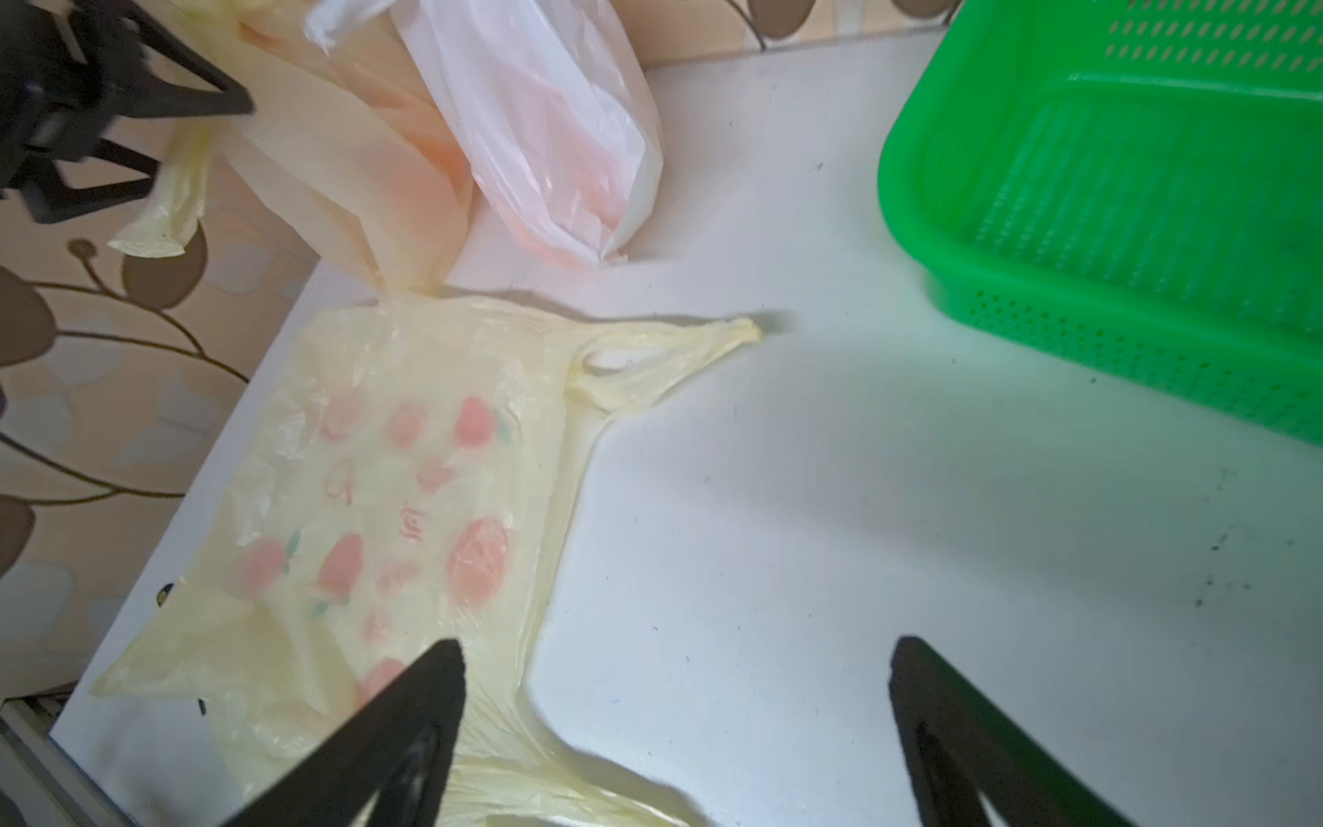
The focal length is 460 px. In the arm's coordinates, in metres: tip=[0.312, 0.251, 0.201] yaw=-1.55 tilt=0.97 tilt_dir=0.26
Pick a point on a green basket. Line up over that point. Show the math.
Green basket: pixel (1100, 176)
Going straight down, the gripper lands at: (782, 661)
Error right in the image ≈ 0.226 m
Error up in the image ≈ 0.260 m
Image right, in the arm's axes = (cos(yaw), sin(yaw)) = (cos(-1.55), sin(-1.55)) = (0.021, -1.000)
Image up, in the arm's axes = (-sin(yaw), cos(yaw)) = (1.000, 0.021)
Move = error right · image right + error up · image up = 0.226 · (0.021, -1.000) + 0.260 · (1.000, 0.021) = (0.265, -0.221) m
New position = tip + move = (0.312, 0.251) + (0.265, -0.221) = (0.577, 0.030) m
Distance to move = √(0.265² + (-0.221)²) = 0.345 m
Lined up already (within 0.02 m)? 0.345 ≥ 0.02, so no
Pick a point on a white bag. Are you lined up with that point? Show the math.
White bag: pixel (530, 70)
Going straight down, the gripper lands at: (782, 661)
Error right in the image ≈ -0.113 m
Error up in the image ≈ 0.317 m
Image right, in the arm's axes = (cos(yaw), sin(yaw)) = (cos(-1.55), sin(-1.55)) = (0.021, -1.000)
Image up, in the arm's axes = (-sin(yaw), cos(yaw)) = (1.000, 0.021)
Move = error right · image right + error up · image up = -0.113 · (0.021, -1.000) + 0.317 · (1.000, 0.021) = (0.315, 0.120) m
New position = tip + move = (0.312, 0.251) + (0.315, 0.120) = (0.627, 0.371) m
Distance to move = √(0.315² + 0.120²) = 0.337 m
Lined up (within 0.02 m)? 0.337 ≥ 0.02, so no
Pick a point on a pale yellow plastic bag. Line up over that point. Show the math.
Pale yellow plastic bag: pixel (388, 538)
Going straight down, the gripper lands at: (782, 661)
Error right in the image ≈ -0.297 m
Error up in the image ≈ 0.076 m
Image right, in the arm's axes = (cos(yaw), sin(yaw)) = (cos(-1.55), sin(-1.55)) = (0.021, -1.000)
Image up, in the arm's axes = (-sin(yaw), cos(yaw)) = (1.000, 0.021)
Move = error right · image right + error up · image up = -0.297 · (0.021, -1.000) + 0.076 · (1.000, 0.021) = (0.070, 0.299) m
New position = tip + move = (0.312, 0.251) + (0.070, 0.299) = (0.382, 0.550) m
Distance to move = √(0.070² + 0.299²) = 0.307 m
Lined up already (within 0.02 m)? 0.307 ≥ 0.02, so no
